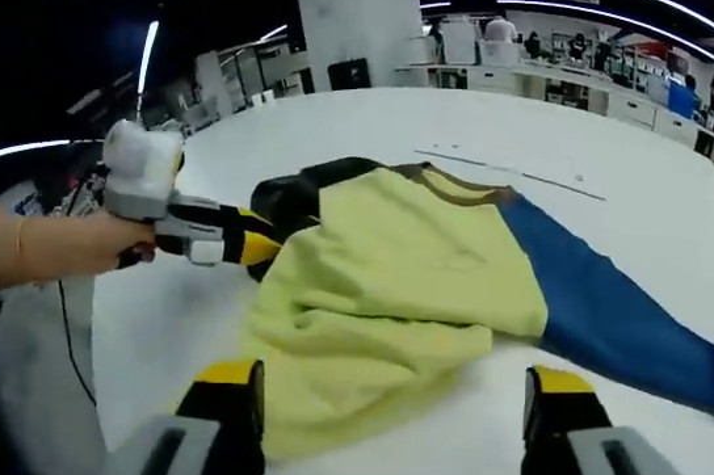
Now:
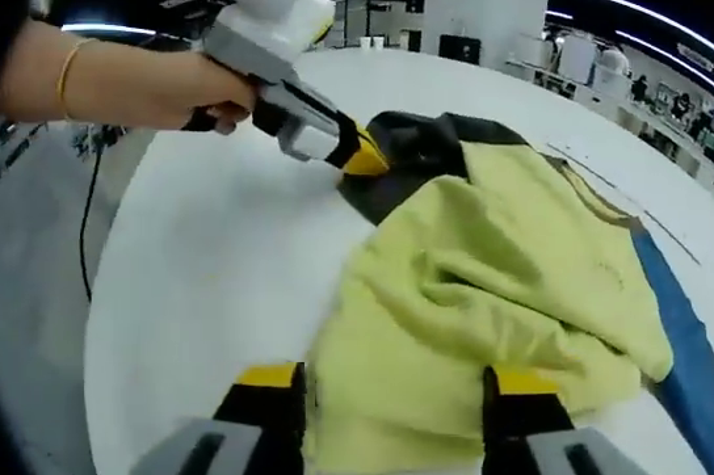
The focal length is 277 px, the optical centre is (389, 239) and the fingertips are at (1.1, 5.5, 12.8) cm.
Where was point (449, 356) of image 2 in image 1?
[318, 364]
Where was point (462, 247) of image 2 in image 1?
[314, 284]
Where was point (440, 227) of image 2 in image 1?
[298, 274]
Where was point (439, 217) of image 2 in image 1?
[296, 266]
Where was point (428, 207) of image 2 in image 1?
[287, 262]
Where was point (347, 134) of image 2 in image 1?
[229, 233]
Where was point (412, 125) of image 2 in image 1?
[278, 189]
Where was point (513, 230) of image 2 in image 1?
[345, 259]
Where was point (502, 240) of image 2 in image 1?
[333, 272]
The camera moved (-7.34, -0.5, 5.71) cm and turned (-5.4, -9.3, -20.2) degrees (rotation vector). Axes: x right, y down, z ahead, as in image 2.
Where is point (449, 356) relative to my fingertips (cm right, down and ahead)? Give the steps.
In image 1: (318, 364)
Lens distortion: too large to triangulate
Depth ~ 12.6 cm
Right of the camera ~ 3.0 cm
Down from the camera ~ 5.8 cm
Offset = (right, down, depth) - fingertips = (3.0, 5.8, 12.6) - (1.1, 5.5, 12.8) = (1.9, 0.3, -0.2) cm
Between the fingers? yes
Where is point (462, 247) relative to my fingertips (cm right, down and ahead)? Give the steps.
In image 1: (314, 284)
Lens distortion: small
With the camera's turn undone = (314, 284) rotated by (5.4, 9.3, 20.2) degrees = (354, 237)
Shift in x = 354 - 462 = -108 px
Pixels from centre = 354 - 389 = -35 px
Depth = (focal length * move right - pixels from centre * move ahead) / shift = (277 * (-7.34) - (-35) * 5.71) / (-108) = (-2033.18 - (-199.85)) / (-108) = -1833.33 / (-108) = 17.0 cm
Right of the camera = (x - centre x) * depth / focal length = (462 - 389) * 17.0 / 277 = 4.5 cm
Down from the camera = (y - centre y) * depth / focal length = (247 - 239) * 17.0 / 277 = 0.5 cm
Offset = (right, down, depth) - fingertips = (4.5, 0.5, 17.0) - (1.1, 5.5, 12.8) = (3.4, -5.0, 4.2) cm
Between the fingers? no
